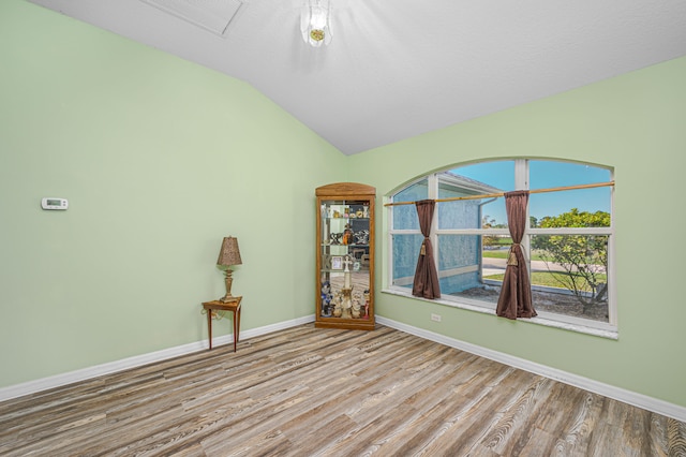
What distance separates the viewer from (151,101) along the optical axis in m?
2.92

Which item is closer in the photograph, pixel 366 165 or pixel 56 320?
pixel 56 320

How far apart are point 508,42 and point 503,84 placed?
0.45 metres

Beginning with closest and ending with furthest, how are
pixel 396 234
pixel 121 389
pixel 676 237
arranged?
pixel 676 237, pixel 121 389, pixel 396 234

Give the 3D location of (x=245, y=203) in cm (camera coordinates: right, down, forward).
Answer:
(-123, -32, 356)

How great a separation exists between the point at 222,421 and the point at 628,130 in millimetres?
3838

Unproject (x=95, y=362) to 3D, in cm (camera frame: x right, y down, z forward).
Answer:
(-231, 125, 262)

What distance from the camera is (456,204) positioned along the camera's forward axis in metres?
3.56

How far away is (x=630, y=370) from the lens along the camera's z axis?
222cm

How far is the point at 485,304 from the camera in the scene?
3250 mm

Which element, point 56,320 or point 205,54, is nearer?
point 56,320

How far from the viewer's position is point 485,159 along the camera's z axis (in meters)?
3.08

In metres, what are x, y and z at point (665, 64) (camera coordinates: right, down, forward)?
(2.40, -1.22, 2.09)

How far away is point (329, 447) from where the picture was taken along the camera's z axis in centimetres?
178

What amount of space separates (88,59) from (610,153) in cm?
470

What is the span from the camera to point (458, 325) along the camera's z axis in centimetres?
326

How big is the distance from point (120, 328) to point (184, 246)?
96cm

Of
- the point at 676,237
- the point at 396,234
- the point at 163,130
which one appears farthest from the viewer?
the point at 396,234

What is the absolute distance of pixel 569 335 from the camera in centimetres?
250

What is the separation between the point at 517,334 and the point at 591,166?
1.72m

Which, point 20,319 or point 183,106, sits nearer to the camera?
point 20,319

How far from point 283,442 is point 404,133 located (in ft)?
11.4

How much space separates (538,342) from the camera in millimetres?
2674
